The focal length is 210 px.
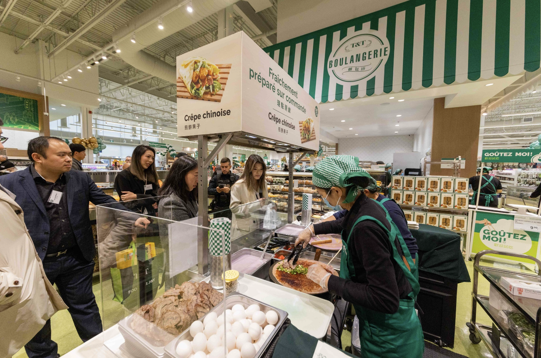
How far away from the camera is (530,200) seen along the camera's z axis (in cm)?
657

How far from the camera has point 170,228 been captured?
1.26 m

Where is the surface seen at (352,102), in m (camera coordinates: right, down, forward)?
(2.27, -2.13, 5.74)

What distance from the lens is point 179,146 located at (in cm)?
2623

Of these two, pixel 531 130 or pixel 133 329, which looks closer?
pixel 133 329

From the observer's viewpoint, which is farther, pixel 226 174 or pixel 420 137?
pixel 420 137

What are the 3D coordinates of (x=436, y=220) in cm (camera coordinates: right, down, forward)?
(369, 91, 461)

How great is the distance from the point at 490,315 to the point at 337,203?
204 centimetres

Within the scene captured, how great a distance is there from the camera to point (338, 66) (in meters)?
3.66

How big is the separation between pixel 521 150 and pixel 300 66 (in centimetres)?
452

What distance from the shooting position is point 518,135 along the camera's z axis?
18.9 m

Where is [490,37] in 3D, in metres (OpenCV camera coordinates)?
(2.96, -1.90, 2.79)

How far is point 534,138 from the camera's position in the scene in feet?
60.7

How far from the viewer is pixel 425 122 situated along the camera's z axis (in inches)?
327

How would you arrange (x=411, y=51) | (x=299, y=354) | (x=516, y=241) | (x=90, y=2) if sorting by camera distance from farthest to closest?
(x=90, y=2), (x=516, y=241), (x=411, y=51), (x=299, y=354)

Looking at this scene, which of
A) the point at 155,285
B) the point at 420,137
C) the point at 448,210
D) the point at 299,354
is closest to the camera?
the point at 299,354

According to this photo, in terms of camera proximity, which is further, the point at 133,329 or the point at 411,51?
the point at 411,51

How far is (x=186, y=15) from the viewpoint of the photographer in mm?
4727

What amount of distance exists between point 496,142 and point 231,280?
32.4 meters

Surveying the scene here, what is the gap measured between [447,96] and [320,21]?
13.9 feet

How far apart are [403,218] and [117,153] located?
26445 millimetres

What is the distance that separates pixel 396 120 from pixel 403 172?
3.41 metres

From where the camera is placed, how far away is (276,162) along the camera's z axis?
21.4 meters
